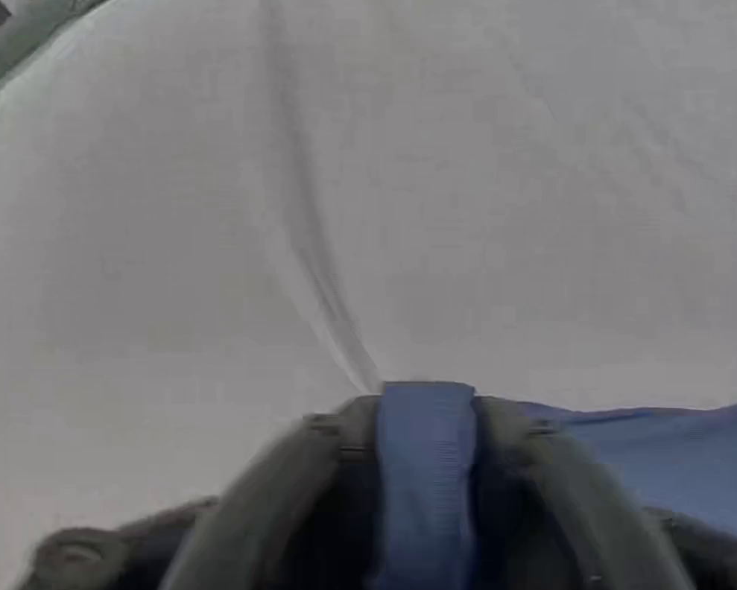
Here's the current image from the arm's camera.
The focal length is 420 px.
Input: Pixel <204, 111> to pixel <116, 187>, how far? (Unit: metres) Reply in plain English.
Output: ~0.060 metres
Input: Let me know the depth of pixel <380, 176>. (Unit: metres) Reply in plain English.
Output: It's 0.163 metres away.
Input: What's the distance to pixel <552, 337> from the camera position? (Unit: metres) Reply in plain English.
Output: Depth: 0.125 metres.
